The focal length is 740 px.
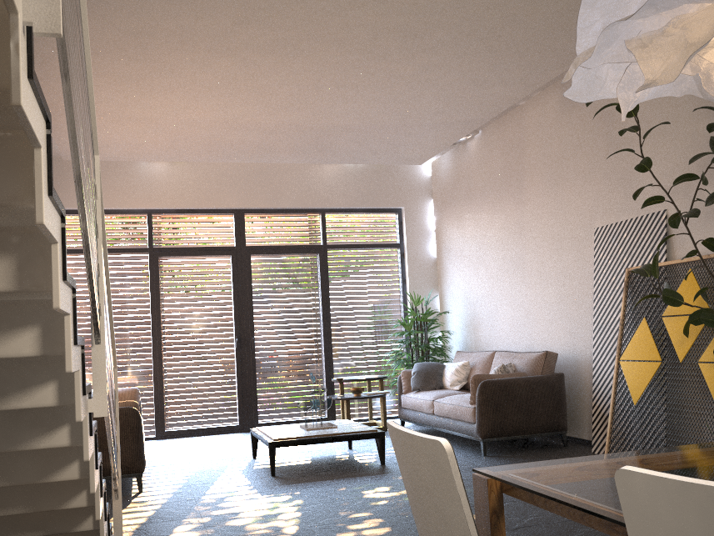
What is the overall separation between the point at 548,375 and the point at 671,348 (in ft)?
5.11

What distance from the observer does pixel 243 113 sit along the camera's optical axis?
739cm

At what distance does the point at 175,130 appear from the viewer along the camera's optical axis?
782 cm

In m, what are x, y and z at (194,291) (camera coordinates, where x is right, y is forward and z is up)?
(-2.11, 9.53, -0.30)

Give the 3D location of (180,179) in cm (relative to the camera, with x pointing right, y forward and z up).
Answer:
(-226, 946, 113)

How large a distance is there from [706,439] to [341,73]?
4151 mm

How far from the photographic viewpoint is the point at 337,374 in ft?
32.7

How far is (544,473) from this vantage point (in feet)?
7.01

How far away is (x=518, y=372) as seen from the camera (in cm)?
703

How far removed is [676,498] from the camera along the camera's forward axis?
3.41 feet

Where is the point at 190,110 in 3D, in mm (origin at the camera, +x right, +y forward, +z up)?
(-1617, 7191, 1525)

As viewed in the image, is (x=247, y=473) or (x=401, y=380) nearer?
(x=247, y=473)

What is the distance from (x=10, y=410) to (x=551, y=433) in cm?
533

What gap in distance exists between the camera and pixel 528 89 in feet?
23.5

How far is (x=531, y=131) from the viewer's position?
785 centimetres

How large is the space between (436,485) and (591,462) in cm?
88

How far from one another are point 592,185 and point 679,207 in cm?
116

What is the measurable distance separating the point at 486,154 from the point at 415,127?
1.12m

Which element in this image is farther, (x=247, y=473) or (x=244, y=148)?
(x=244, y=148)

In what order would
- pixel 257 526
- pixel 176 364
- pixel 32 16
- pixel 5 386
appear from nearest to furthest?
pixel 32 16, pixel 5 386, pixel 257 526, pixel 176 364

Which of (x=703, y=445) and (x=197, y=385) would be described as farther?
(x=197, y=385)

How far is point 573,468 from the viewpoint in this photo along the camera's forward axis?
218cm

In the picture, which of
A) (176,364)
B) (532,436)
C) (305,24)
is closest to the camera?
(305,24)
